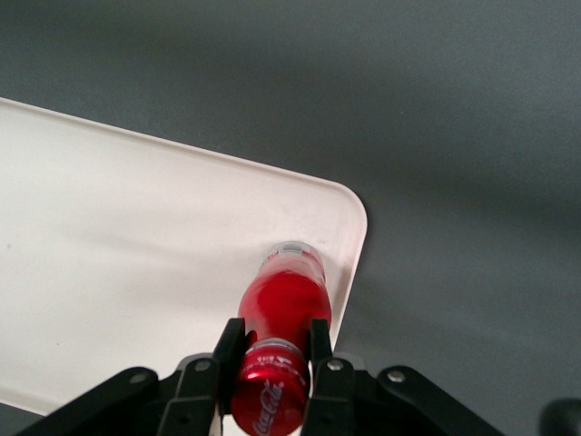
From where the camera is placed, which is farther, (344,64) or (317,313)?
(344,64)

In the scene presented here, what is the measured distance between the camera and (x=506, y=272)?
0.926 feet

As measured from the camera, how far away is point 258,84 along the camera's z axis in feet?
0.925

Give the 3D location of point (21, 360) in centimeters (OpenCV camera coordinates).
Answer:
(-24.2, 12.6, 30.7)

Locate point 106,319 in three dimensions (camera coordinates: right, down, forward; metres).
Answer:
(-0.163, 0.087, 0.301)

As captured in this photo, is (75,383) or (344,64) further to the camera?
(75,383)

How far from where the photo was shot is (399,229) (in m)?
0.284

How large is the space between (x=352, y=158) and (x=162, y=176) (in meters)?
0.157

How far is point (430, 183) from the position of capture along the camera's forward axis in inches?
11.05

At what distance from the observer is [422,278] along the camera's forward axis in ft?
0.937

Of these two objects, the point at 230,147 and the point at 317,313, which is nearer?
the point at 317,313

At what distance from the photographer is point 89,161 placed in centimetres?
29.3

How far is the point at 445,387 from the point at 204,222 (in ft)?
0.797

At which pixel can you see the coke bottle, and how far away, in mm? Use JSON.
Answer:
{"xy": [283, 313], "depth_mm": 150}

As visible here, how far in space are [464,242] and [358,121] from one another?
131 mm

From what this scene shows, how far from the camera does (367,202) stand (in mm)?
284

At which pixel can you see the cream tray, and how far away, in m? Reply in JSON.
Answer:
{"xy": [137, 236], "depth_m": 0.295}

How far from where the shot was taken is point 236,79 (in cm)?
28.3

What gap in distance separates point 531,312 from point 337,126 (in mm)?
219
